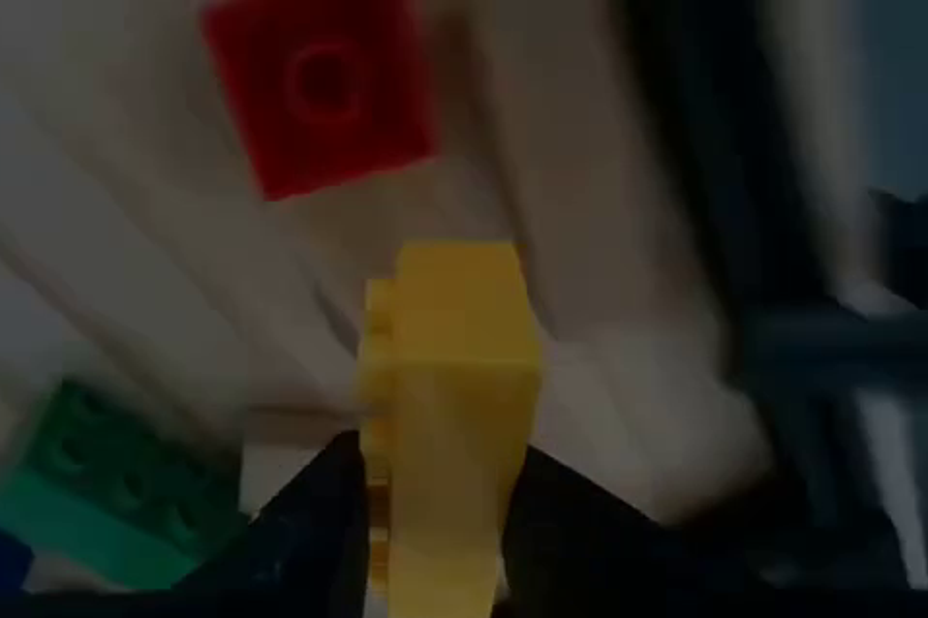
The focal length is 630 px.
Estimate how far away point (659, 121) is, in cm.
12.4
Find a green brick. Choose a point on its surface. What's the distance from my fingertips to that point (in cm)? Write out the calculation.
Where the fingertips would meet: pixel (438, 458), depth ~ 10.9 cm
Green brick: pixel (107, 496), depth ~ 14.1 cm
Forward = object depth - fingertip depth = 14.1 - 10.9 = 3.2 cm
Right of the fingertips ~ -7.1 cm
Down from the fingertips ~ 1.4 cm
Straight-line distance = sqrt(forward**2 + right**2 + down**2) = sqrt(3.2**2 + (-7.1)**2 + 1.4**2) = 7.9 cm
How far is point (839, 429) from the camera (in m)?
0.169
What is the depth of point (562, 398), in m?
0.174
